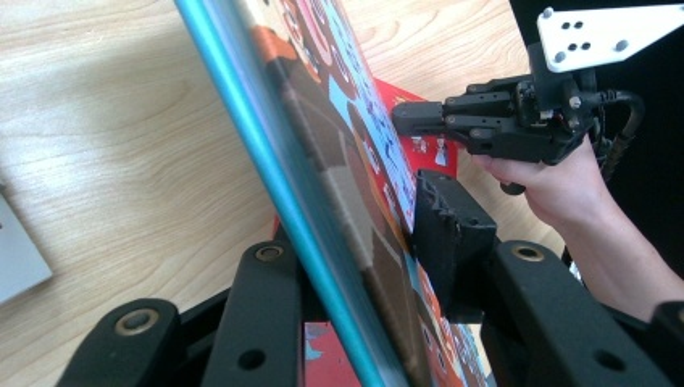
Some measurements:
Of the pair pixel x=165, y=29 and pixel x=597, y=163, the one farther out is pixel x=597, y=163.
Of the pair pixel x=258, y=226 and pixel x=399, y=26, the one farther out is pixel x=399, y=26.
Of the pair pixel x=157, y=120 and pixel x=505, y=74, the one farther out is pixel x=505, y=74.
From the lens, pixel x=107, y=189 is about twenty centimetres away.
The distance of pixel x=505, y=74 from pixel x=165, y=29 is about thirty-eight centimetres.
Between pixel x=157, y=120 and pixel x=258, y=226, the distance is nine centimetres.
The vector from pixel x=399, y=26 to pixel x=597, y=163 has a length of twenty-one centimetres.
